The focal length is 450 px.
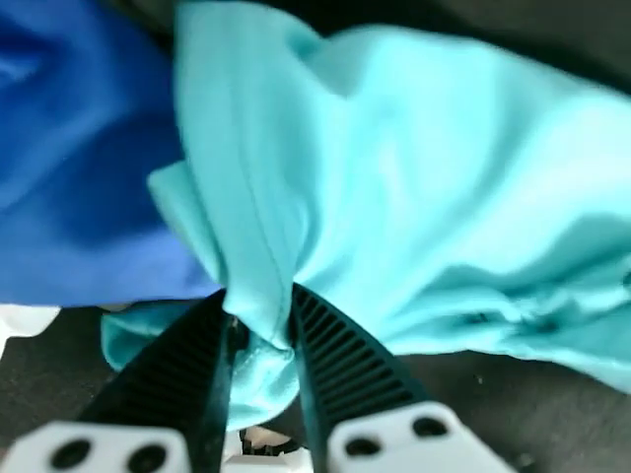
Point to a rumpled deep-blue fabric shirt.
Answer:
[79, 148]

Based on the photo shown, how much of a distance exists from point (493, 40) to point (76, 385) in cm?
23.7

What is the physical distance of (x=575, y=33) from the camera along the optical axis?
14.8 centimetres

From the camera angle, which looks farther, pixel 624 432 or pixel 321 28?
pixel 624 432

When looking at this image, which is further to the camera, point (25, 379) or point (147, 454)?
point (25, 379)

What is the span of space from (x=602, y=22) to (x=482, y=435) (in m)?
0.21

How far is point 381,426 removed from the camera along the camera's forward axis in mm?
77

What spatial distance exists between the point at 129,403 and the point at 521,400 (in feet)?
0.74

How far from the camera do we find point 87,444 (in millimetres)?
69

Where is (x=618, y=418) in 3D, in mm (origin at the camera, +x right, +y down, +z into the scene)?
(175, 105, 249)

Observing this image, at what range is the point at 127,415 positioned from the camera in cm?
7.8

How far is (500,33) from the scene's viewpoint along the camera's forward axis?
5.83 inches

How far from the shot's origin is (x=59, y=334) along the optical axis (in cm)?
20.8

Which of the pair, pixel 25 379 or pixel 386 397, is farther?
pixel 25 379

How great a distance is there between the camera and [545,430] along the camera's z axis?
0.832 feet

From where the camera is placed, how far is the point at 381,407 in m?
0.08

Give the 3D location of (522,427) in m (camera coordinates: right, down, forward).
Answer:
(0.122, 0.110, 0.252)
